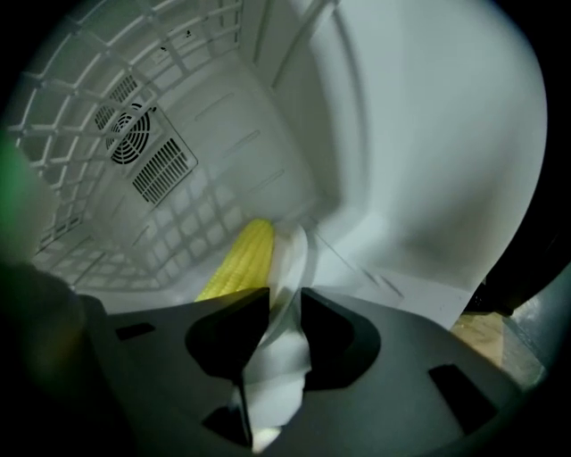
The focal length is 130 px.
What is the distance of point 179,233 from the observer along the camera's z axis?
17.3 cm

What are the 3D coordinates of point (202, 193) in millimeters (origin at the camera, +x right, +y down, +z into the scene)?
(-114, -43, 163)

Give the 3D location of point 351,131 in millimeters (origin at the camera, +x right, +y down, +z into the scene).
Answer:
(48, -69, 82)

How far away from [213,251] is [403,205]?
0.795 feet

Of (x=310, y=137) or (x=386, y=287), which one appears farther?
(x=310, y=137)

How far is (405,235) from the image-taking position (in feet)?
0.298

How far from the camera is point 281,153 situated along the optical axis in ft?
0.548

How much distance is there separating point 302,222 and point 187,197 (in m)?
0.166

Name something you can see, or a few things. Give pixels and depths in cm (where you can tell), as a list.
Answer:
- corn (239,260): 12.7 cm
- plate (288,267)

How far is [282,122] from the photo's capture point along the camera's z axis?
0.483ft

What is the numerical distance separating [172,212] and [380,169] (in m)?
0.245

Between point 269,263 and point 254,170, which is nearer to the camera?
point 269,263

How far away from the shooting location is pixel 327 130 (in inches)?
4.02

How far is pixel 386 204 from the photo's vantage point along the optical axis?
100 mm

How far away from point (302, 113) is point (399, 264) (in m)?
0.163

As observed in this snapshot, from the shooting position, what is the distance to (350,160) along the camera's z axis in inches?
4.15

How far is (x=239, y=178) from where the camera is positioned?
0.554 ft

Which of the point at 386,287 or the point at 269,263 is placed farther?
the point at 269,263
